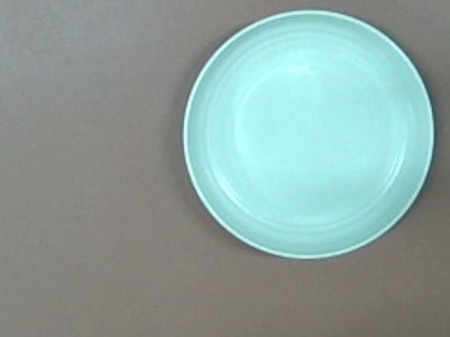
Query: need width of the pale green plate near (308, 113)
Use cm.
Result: approx. 18.3 centimetres
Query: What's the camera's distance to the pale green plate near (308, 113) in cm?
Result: approx. 53.5 centimetres
